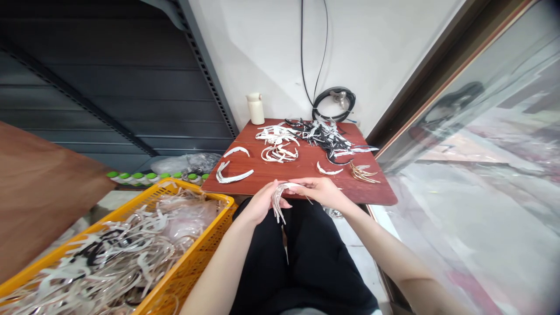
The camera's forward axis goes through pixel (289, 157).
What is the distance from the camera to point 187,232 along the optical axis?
22.46 inches

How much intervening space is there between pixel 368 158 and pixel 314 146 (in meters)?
0.216

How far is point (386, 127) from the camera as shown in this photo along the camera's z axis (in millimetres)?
659

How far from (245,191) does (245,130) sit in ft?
1.402

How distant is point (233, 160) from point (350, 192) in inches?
16.37

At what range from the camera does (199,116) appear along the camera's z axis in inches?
29.13

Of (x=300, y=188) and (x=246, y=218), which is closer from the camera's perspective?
(x=246, y=218)

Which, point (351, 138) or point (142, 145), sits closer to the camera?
point (351, 138)

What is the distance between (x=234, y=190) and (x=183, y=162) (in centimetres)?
79.4

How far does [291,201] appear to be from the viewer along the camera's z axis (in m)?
0.422

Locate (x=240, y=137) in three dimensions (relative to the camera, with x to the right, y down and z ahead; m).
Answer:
(-0.222, -0.124, 0.629)

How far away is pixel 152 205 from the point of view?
0.705 m

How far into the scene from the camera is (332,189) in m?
0.281

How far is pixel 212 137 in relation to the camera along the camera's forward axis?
2.844ft

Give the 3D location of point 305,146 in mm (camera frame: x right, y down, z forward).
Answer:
(67, -64, 580)

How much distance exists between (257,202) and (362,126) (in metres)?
0.798

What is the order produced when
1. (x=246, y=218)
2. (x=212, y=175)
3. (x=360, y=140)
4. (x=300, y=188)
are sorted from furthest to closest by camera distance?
1. (x=360, y=140)
2. (x=212, y=175)
3. (x=300, y=188)
4. (x=246, y=218)

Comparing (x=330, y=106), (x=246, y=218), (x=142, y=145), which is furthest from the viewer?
(x=142, y=145)

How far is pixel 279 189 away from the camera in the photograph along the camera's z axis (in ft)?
1.068

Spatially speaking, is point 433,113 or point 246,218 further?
point 433,113

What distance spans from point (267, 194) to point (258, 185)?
5.26 inches

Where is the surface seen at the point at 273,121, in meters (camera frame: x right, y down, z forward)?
(-0.091, -0.266, 0.757)

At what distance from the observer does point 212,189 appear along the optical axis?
401 mm
